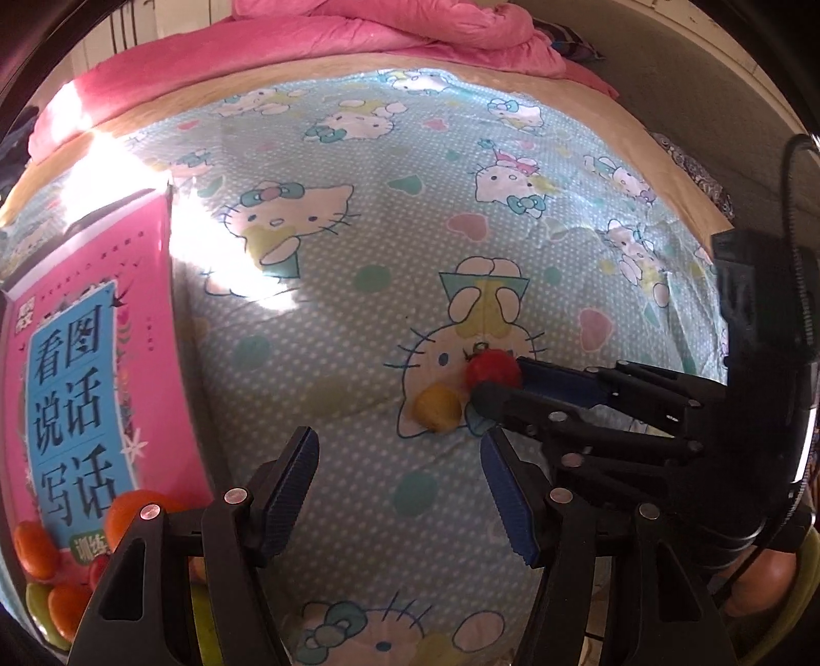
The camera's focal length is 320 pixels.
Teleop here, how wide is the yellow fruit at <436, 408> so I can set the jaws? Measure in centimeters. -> Looks like 2.5 cm.
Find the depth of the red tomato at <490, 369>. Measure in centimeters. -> Estimated at 15.7 cm.
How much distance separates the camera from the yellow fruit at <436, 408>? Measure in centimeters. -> Maybe 14.9 cm.
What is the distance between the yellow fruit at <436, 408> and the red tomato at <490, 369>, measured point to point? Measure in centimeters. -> Around 3.5 cm, point to point.
